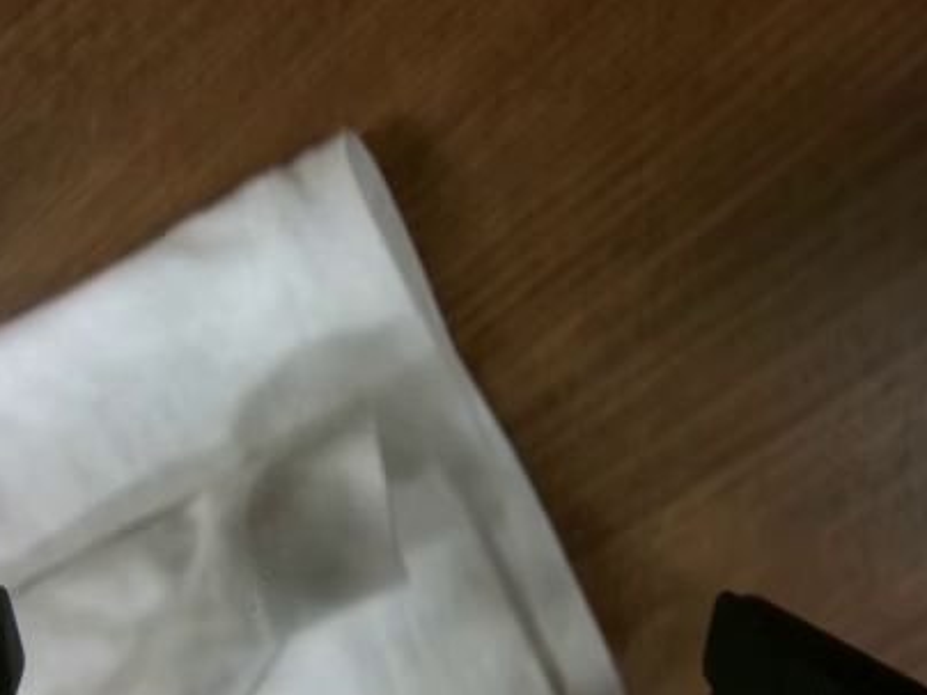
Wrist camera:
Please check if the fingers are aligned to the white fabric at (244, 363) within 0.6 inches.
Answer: nope
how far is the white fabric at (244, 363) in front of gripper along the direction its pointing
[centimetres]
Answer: approximately 6.7 centimetres
